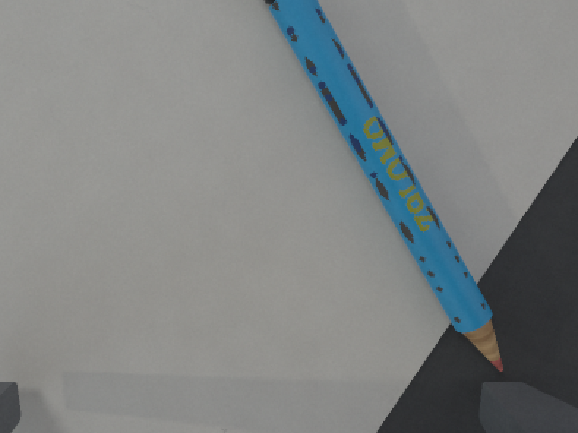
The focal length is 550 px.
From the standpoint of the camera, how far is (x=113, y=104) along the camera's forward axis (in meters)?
0.10

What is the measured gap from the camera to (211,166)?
98 millimetres

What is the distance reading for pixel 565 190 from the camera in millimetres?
99

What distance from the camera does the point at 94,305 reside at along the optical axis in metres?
0.10

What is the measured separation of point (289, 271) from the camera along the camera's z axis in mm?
102

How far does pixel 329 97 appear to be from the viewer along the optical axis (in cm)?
8.9
